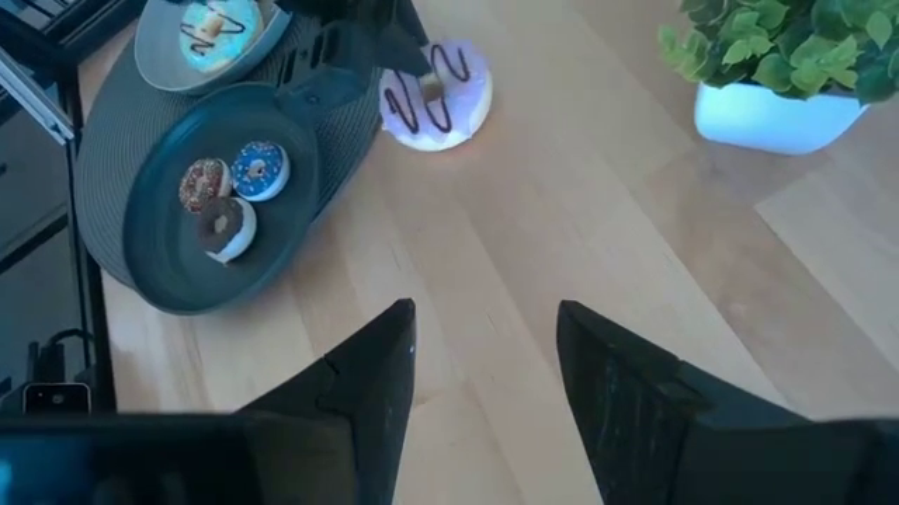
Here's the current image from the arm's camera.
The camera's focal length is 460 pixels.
| remaining stroke from the gripper tips to the dark plate at pixel (167, 274) | 24 cm |
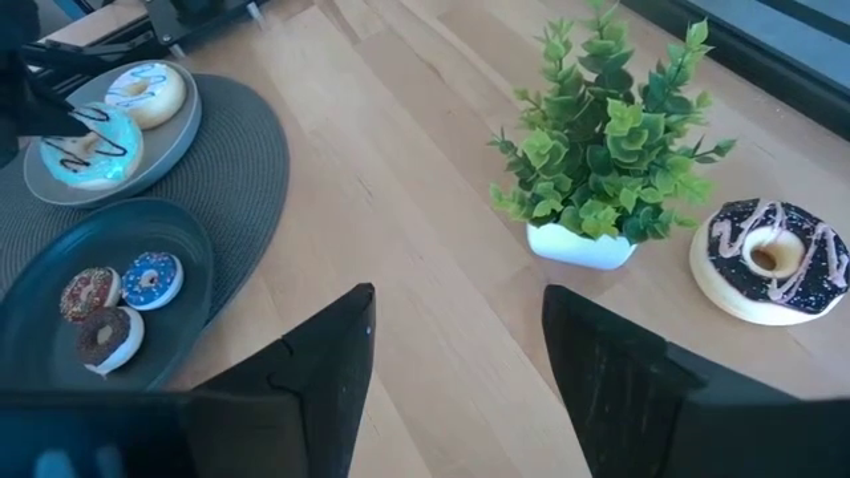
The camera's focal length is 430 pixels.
| remaining stroke from the gripper tips to the chocolate donut at pixel (772, 259) | 15 cm |
